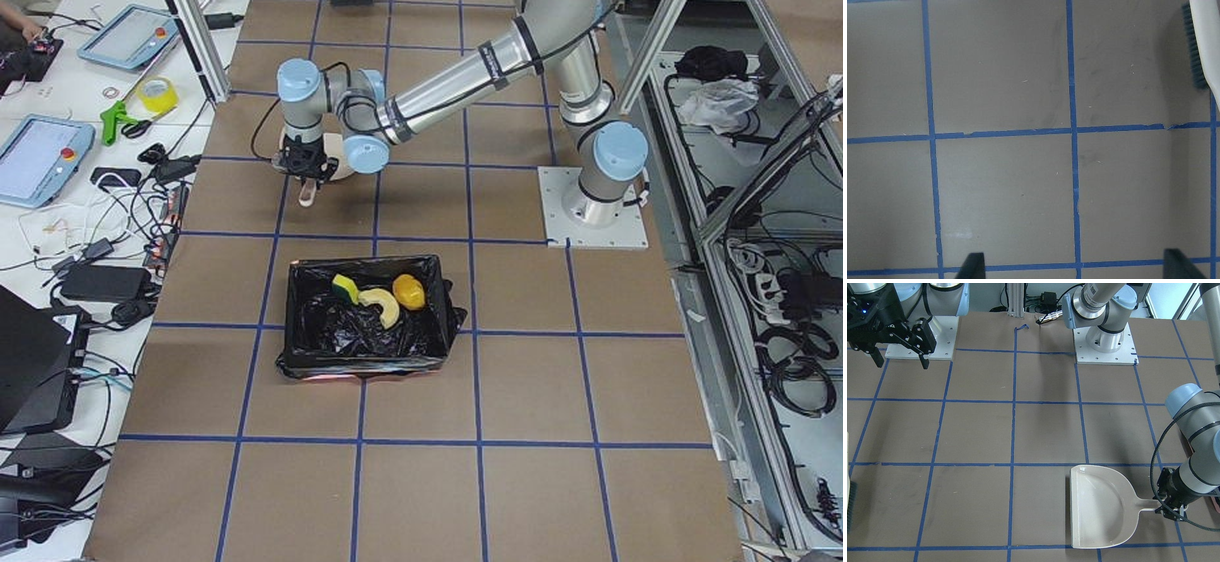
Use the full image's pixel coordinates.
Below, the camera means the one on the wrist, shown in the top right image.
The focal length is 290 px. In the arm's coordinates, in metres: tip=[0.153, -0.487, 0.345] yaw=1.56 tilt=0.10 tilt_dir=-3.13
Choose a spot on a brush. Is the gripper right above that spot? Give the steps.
Brush: pixel (1217, 68)
Going straight down, the gripper lands at: (1059, 185)
Offset right in the picture ~ 0.238 m
Offset up in the picture ~ 0.179 m
Picture right, in the arm's axes = (cos(yaw), sin(yaw)) = (cos(1.56), sin(1.56)) = (0.011, 1.000)
Picture up, in the arm's axes = (-sin(yaw), cos(yaw)) = (-1.000, 0.011)
Move = offset right * picture right + offset up * picture up = 0.238 * (0.011, 1.000) + 0.179 * (-1.000, 0.011) = (-0.176, 0.240) m
New position = tip + move = (0.153, -0.487) + (-0.176, 0.240) = (-0.023, -0.247) m
Length of the move = sqrt((-0.176)**2 + 0.240**2) = 0.298 m
Lined up (within 0.02 m)? 0.298 >= 0.02, so no
